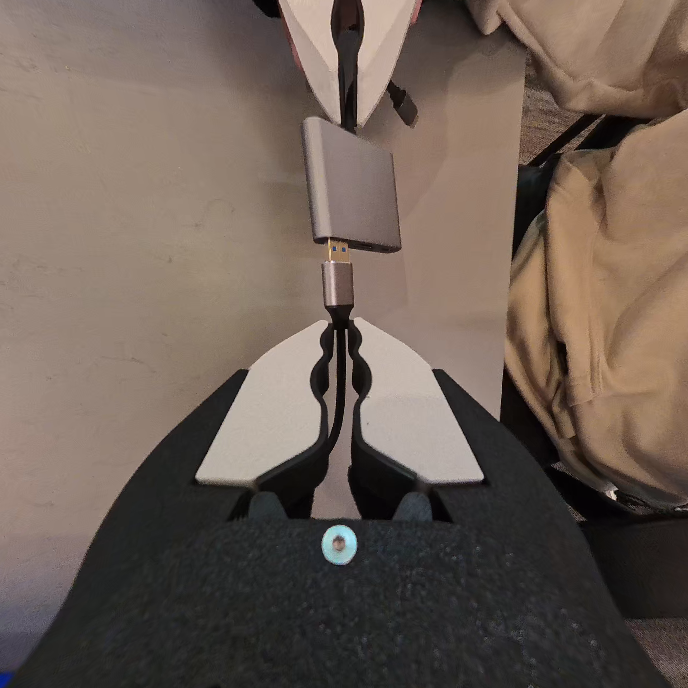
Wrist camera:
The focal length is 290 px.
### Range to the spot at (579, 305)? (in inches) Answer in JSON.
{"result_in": 12.3}

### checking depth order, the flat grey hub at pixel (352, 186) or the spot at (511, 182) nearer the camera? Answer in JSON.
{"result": "flat grey hub at pixel (352, 186)"}

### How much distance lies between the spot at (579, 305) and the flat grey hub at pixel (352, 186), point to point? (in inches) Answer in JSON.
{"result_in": 12.1}

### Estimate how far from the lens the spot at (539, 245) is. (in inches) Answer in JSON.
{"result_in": 13.5}

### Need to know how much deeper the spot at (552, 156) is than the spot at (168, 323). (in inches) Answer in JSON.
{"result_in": 6.5}

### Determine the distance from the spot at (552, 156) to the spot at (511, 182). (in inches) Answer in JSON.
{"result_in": 8.7}

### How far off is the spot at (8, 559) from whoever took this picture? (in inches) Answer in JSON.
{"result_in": 7.7}

